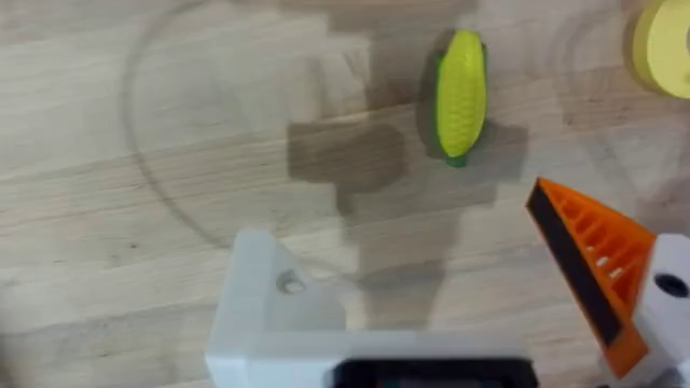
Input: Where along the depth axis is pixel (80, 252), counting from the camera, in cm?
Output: The depth at pixel (80, 252) is 32.8 centimetres.
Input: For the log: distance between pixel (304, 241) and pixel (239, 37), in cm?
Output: A string stretched from pixel (304, 241) to pixel (239, 37) would measure 16.7 centimetres.
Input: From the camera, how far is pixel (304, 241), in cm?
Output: The estimated depth of pixel (304, 241) from the camera is 32.8 centimetres.
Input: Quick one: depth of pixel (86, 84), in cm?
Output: Pixel (86, 84) appears at a camera distance of 29.9 centimetres.
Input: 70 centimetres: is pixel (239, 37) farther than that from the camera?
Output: No
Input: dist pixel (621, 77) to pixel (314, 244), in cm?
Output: The estimated distance from pixel (314, 244) to pixel (621, 77) is 27.3 centimetres.
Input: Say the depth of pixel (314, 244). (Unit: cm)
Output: The range from the camera to pixel (314, 244) is 32.8 centimetres.
